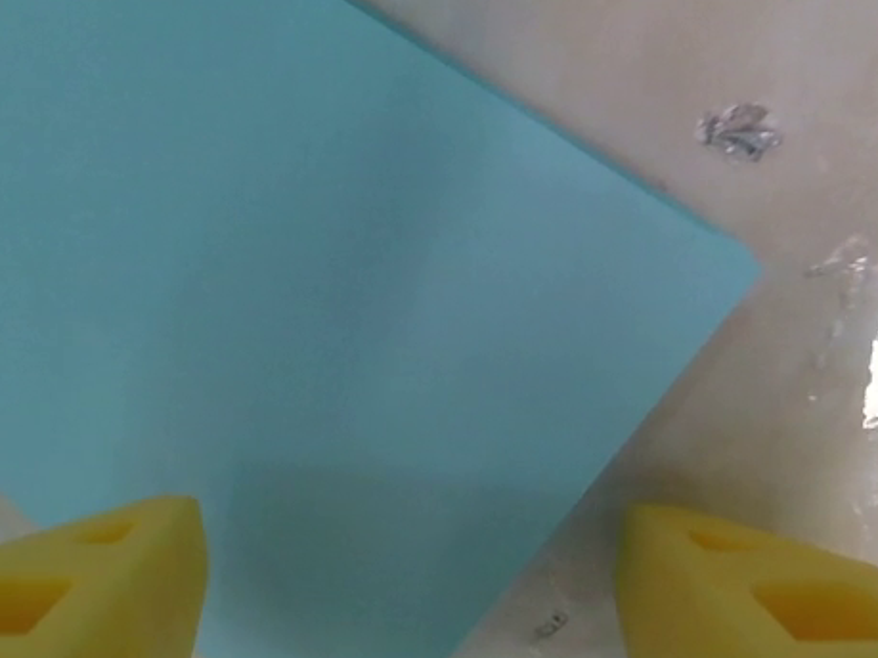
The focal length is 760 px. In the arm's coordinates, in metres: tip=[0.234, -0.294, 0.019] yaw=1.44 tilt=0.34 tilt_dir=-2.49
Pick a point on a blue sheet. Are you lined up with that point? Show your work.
Blue sheet: pixel (163, 224)
Where the gripper would land: (427, 497)
Error right in the image ≈ -0.038 m
Error up in the image ≈ 0.036 m
Image right, in the arm's axes = (cos(yaw), sin(yaw)) = (cos(1.44), sin(1.44)) = (0.130, 0.991)
Image up, in the arm's axes = (-sin(yaw), cos(yaw)) = (-0.991, 0.130)
Move = error right × image right + error up × image up = -0.038 × (0.130, 0.991) + 0.036 × (-0.991, 0.130) = (-0.041, -0.033) m
Target = tip + move = (0.234, -0.294) + (-0.041, -0.033) = (0.193, -0.327) m
Length of the move = √((-0.041)² + (-0.033)²) = 0.053 m
Lined up (within 0.02 m)? 0.053 ≥ 0.02, so no
